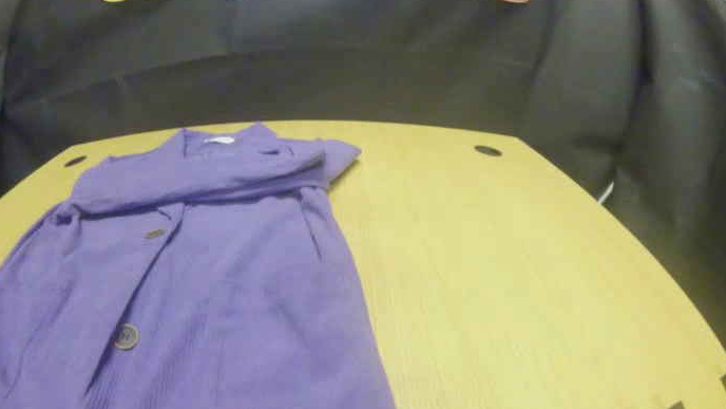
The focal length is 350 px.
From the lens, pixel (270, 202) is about 14.1 in away.
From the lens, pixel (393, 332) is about 8.7 in away.
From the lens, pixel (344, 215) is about 14.4 in away.
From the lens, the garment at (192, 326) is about 8.0 in away.
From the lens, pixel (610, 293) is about 10.6 in away.
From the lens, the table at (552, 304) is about 10.0 in away.
